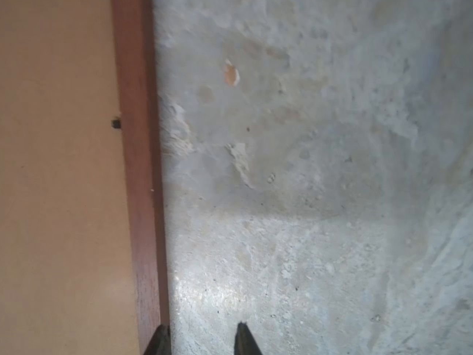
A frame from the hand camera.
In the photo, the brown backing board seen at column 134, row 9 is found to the left of the gripper.
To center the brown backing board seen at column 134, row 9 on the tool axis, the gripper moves 0.032 meters left and 0.110 meters up.
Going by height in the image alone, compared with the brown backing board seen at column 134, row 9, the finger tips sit lower.
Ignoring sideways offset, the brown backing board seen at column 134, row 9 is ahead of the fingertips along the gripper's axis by 0.082 meters.
